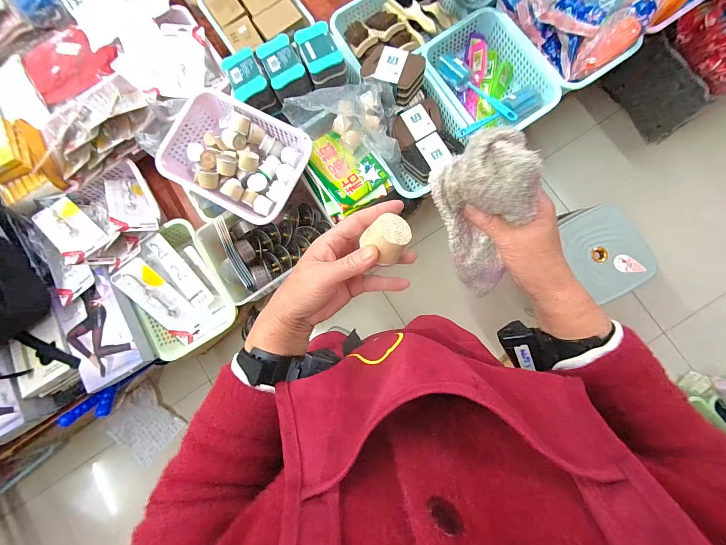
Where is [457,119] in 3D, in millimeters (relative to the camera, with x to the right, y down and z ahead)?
(232, -374, 761)

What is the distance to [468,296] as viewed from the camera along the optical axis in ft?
4.10

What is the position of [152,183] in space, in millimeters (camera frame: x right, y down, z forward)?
(-572, -241, 847)

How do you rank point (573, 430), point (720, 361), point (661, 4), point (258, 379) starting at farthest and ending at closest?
1. point (720, 361)
2. point (661, 4)
3. point (258, 379)
4. point (573, 430)

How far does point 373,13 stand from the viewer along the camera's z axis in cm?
85.3

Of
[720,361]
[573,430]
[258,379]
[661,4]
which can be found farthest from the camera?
[720,361]

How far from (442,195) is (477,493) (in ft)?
0.76

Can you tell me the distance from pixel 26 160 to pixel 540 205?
112.4 centimetres

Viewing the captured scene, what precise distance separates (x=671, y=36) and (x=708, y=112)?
32.9 centimetres

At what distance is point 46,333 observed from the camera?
2.438 feet

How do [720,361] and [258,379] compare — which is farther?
[720,361]

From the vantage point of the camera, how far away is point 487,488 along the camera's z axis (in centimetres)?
16.8

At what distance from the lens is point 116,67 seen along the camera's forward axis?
0.86 meters

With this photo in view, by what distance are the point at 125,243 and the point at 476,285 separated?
0.82 metres

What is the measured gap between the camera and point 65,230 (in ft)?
2.46

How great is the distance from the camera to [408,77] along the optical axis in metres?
0.71

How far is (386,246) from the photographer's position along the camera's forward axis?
27.9 cm

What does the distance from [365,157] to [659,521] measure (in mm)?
716

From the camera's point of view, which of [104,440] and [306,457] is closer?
[306,457]

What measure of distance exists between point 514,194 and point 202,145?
0.74m

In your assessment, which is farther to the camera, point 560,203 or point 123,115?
point 560,203

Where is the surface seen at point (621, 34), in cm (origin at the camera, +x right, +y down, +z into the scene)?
(58.8, -54.0, 70.7)

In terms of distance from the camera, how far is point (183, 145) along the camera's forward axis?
28.37 inches
